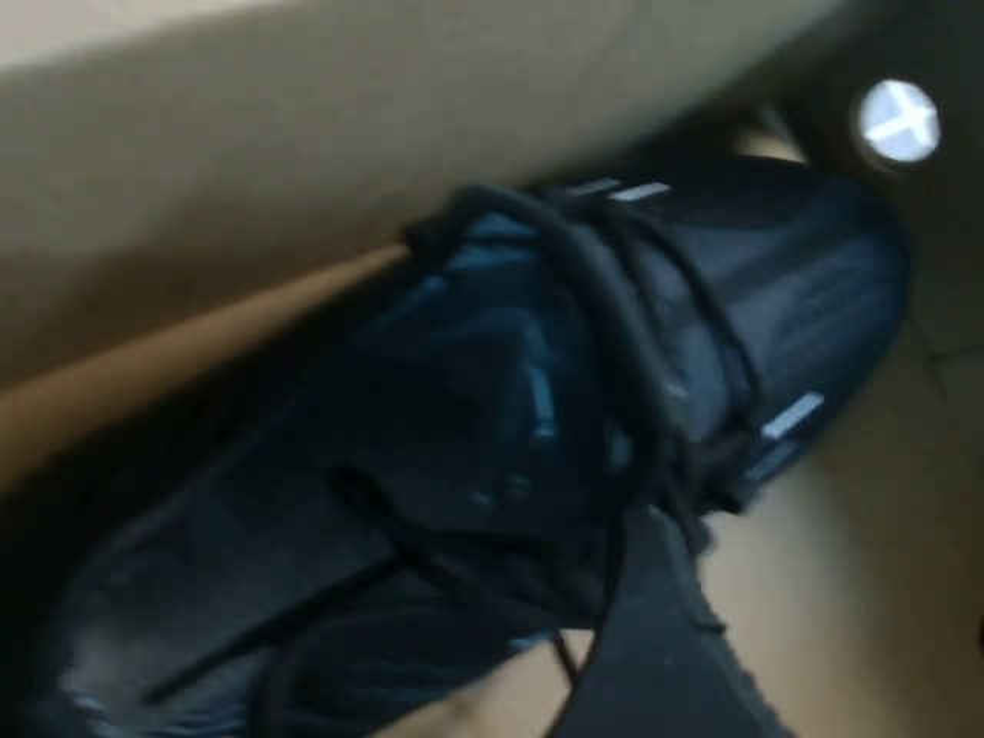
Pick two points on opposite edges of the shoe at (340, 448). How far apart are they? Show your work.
True size ≈ 18.4 cm
Opposite edges: (77, 448), (806, 448)
Apparent size = 806 - 77 = 729 px
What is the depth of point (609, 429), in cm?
16.4
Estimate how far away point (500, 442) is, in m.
0.17
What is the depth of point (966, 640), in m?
0.11
